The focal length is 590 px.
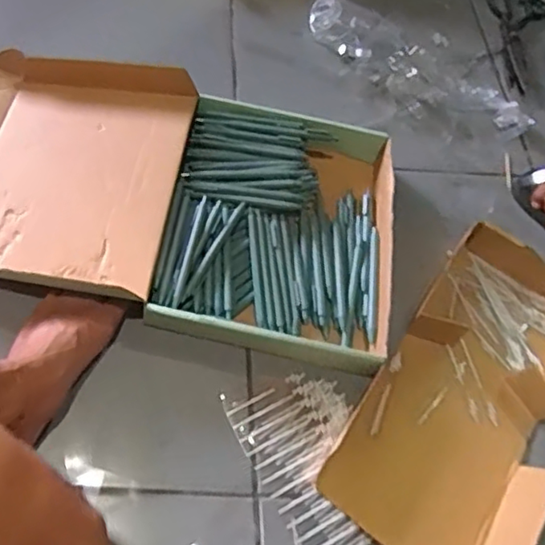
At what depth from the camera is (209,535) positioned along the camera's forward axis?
1.896 ft

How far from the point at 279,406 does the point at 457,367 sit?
20.8 cm

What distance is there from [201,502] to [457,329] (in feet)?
1.06

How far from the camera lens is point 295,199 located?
72.8cm

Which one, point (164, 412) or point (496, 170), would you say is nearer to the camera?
point (164, 412)

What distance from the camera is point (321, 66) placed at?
0.89 m

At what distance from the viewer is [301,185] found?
2.408ft

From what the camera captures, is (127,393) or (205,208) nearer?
(127,393)

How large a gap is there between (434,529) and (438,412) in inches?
4.41

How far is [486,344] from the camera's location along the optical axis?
29.02 inches

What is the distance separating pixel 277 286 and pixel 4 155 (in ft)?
1.23

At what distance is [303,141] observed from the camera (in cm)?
75.2

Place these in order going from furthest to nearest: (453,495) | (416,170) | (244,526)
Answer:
(416,170) → (453,495) → (244,526)

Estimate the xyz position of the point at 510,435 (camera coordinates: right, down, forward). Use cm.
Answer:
(23.4, 16.1, 68.7)

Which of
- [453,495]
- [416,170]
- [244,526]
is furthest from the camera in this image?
[416,170]

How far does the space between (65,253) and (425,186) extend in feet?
1.56

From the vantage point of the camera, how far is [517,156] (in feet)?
2.87

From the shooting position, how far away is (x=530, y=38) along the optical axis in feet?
3.23

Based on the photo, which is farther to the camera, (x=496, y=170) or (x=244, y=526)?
(x=496, y=170)

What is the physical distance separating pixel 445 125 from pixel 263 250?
0.35 meters

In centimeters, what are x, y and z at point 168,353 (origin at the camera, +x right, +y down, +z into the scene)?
(-11.5, 8.6, 64.6)

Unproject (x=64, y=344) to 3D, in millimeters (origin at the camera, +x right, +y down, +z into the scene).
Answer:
(-200, 69, 549)

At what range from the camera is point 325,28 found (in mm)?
885
